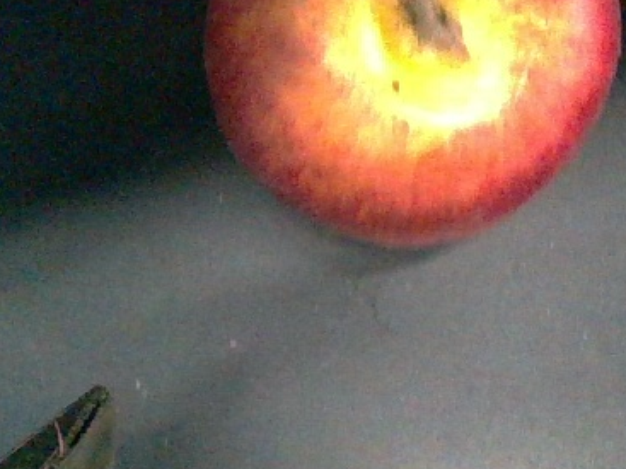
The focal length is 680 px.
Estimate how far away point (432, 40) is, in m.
0.100
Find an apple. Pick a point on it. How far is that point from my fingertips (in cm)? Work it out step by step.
Where the fingertips would meet: pixel (391, 416), depth ≈ 10.0 cm
Apple: pixel (415, 17), depth ≈ 10.0 cm
Forward = object depth - fingertip depth = 10.0 - 10.0 = 0.0 cm
Right of the fingertips ≈ 0.4 cm
Down from the fingertips ≈ -5.9 cm
Distance = sqrt(forward^2 + right^2 + down^2) = sqrt(0.0^2 + 0.4^2 + (-5.9)^2) = 5.9 cm
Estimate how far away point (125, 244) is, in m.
0.171
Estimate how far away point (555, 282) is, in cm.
17.8
